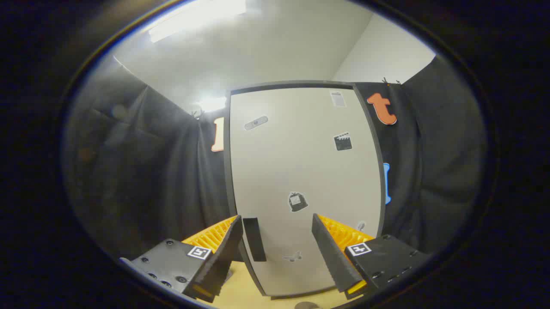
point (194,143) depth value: 33.4 in.
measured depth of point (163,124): 25.9 in.
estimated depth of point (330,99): 12.5 in.
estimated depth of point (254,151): 11.4 in.
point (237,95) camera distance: 12.7 in.
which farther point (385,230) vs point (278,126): Point (385,230).
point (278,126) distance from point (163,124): 33.5 in.
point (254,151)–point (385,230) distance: 24.1 in.
